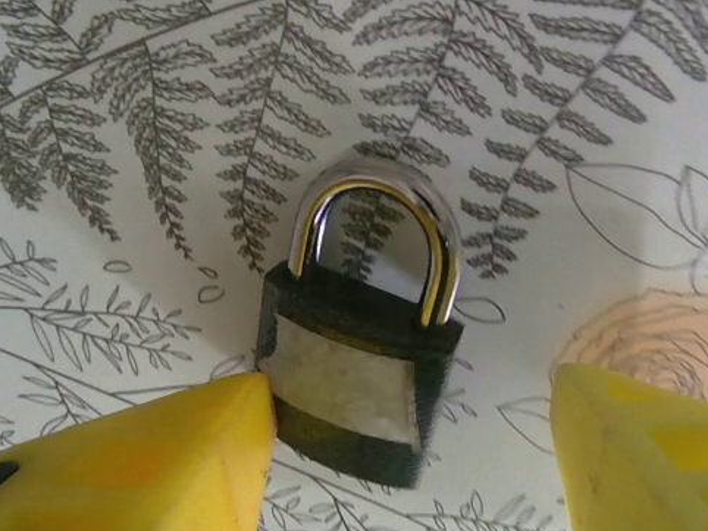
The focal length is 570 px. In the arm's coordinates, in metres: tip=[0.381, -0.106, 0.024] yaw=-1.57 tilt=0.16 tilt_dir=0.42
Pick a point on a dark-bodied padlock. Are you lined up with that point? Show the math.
Dark-bodied padlock: at (356, 358)
Going straight down, the gripper lands at: (412, 395)
Gap right in the image ≈ -0.008 m
Gap up in the image ≈ 0.011 m
Image right, in the arm's axes = (cos(yaw), sin(yaw)) = (cos(-1.57), sin(-1.57)) = (0.001, -1.000)
Image up, in the arm's axes = (-sin(yaw), cos(yaw)) = (1.000, 0.001)
Move = gap right × image right + gap up × image up = -0.008 × (0.001, -1.000) + 0.011 × (1.000, 0.001) = (0.011, 0.008) m
Target = tip + move = (0.381, -0.106) + (0.011, 0.008) = (0.392, -0.098) m
Distance to move = √(0.011² + 0.008²) = 0.014 m
Lined up (within 0.02 m)? 0.014 < 0.02, so yes
